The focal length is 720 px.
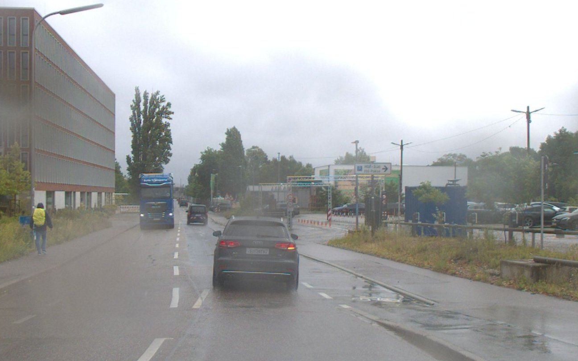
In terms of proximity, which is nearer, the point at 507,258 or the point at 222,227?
the point at 222,227

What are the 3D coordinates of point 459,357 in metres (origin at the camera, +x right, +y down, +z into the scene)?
(1.80, 1.79, 7.67)

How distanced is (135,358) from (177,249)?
19911 mm

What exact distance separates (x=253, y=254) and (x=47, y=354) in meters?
6.51

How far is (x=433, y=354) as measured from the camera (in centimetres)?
790

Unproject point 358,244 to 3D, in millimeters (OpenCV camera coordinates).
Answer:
(2729, 2412, 28375)

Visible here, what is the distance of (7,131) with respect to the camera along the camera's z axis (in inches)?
2951

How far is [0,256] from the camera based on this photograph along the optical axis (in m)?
21.1

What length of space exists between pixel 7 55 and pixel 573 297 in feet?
239

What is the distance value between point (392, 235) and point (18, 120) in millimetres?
57154

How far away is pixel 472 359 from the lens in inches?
289

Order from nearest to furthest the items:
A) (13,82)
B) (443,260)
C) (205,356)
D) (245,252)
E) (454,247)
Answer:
(205,356) < (245,252) < (443,260) < (454,247) < (13,82)

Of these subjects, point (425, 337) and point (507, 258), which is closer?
point (425, 337)

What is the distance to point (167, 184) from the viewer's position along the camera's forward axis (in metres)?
53.4

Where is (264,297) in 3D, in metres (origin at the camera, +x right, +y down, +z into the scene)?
(-0.45, 2.08, 13.28)

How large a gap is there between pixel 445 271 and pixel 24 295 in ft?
33.5

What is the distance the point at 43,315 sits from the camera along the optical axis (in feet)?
34.2

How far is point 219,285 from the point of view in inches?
537

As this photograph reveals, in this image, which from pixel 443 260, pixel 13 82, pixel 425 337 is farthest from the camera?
pixel 13 82

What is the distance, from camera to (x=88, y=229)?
144 ft

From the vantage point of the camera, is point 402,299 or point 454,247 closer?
point 402,299

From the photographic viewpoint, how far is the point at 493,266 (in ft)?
56.4

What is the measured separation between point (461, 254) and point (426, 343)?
12.3 metres
